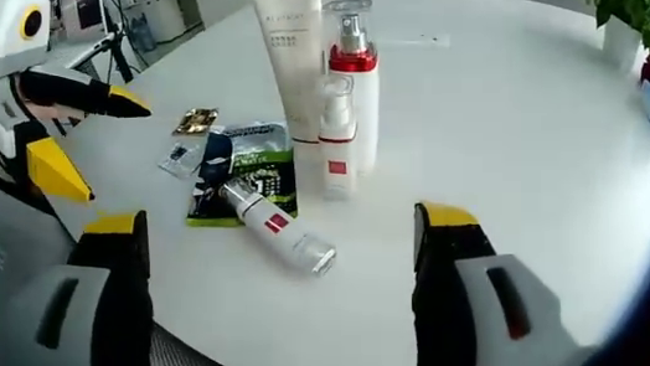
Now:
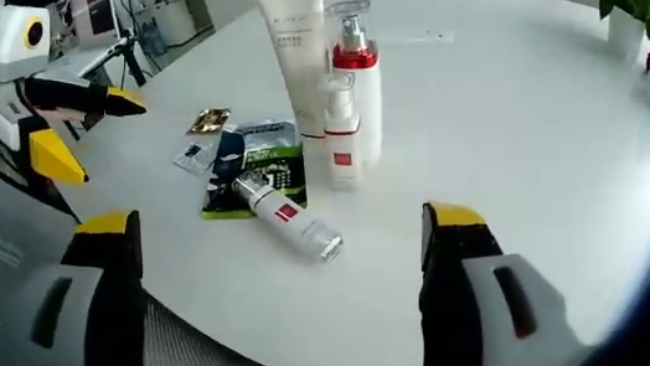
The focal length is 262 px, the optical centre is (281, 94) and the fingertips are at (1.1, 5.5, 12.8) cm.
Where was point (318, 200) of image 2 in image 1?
[309, 209]
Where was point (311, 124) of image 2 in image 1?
[304, 129]
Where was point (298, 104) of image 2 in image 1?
[291, 108]
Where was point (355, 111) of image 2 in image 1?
[352, 117]
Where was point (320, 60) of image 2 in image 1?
[316, 61]
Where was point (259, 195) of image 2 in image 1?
[249, 203]
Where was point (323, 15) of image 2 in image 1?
[320, 14]
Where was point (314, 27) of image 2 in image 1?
[310, 27]
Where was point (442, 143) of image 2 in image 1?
[438, 149]
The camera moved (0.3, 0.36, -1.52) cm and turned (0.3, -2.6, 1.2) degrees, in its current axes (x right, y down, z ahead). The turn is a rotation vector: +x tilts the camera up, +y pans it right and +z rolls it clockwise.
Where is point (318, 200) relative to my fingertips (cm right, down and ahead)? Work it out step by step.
Match in image 1: (309, 209)
Lens distortion: too large to triangulate
Depth ~ 24.3 cm
Right of the camera ~ 3.7 cm
Down from the camera ~ 10.5 cm
From the fingertips = (right, down, depth) - fingertips = (3.7, 10.5, 24.3) - (1.1, 5.5, 12.8) = (2.6, 5.0, 11.5) cm
Between the fingers? no
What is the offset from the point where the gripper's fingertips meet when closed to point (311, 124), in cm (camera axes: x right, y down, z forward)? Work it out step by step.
Match in image 1: (304, 129)
Lens distortion: small
Without the rotation = (304, 129) rotated by (-0.3, 2.6, -1.2) degrees = (317, 130)
Disparity in x = 317 - 311 = 6 px, too small to triangulate
Depth ~ 26.8 cm
Right of the camera = (x - centre x) * depth / focal length = (311 - 281) * 26.8 / 262 = 3.1 cm
Down from the camera = (y - centre y) * depth / focal length = (124 - 94) * 26.8 / 262 = 3.1 cm
From the fingertips = (right, down, depth) - fingertips = (3.1, 3.1, 26.8) - (1.1, 5.5, 12.8) = (2.0, -2.4, 14.0) cm
Between the fingers? no
